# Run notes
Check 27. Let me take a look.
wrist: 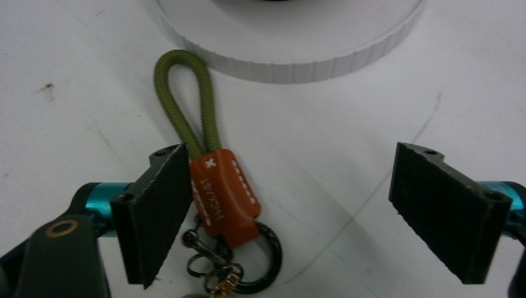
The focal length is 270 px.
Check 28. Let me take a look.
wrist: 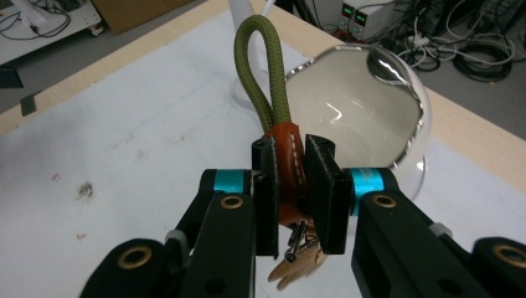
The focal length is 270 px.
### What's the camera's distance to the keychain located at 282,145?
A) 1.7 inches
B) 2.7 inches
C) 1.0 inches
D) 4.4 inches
D

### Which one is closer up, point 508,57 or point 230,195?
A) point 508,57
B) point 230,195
B

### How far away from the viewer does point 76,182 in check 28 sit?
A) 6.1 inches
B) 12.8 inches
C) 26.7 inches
B

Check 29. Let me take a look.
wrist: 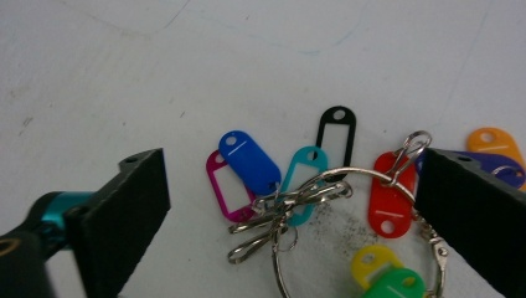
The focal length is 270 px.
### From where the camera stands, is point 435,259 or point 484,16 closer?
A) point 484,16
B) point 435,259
B

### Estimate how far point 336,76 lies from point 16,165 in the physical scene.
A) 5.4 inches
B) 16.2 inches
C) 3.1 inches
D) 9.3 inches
D

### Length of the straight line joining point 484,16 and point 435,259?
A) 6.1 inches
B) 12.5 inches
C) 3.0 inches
A

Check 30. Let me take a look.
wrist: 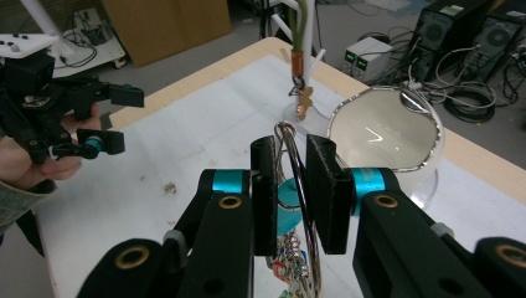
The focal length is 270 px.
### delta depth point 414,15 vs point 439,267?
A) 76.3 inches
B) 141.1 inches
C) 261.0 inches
A

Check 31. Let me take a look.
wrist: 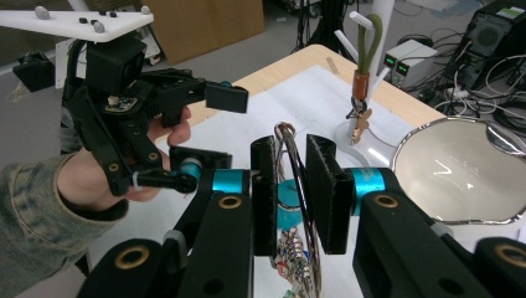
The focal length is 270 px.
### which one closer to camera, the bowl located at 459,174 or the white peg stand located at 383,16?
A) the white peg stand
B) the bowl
A

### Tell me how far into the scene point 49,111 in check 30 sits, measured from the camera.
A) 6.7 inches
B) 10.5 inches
B

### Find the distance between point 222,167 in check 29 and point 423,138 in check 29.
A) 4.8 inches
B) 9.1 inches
A

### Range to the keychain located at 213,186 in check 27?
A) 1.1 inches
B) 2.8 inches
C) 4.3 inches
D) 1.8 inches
C

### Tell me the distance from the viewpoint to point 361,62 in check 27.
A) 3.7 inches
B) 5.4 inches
B

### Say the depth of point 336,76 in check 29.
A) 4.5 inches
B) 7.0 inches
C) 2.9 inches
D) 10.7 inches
B

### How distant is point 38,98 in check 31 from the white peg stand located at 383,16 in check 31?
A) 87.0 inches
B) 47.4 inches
A

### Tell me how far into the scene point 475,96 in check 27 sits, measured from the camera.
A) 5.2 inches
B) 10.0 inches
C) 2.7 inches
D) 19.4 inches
A

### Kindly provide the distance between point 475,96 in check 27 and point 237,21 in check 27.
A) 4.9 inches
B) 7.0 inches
A

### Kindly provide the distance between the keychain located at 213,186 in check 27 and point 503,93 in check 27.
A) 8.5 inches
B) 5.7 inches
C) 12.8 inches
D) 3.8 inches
B

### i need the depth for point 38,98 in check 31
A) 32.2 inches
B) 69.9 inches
B

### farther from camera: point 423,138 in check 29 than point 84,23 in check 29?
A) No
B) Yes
A

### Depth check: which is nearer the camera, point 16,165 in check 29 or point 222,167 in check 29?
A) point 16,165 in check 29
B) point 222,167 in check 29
B

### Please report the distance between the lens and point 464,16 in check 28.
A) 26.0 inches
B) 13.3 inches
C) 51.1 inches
C

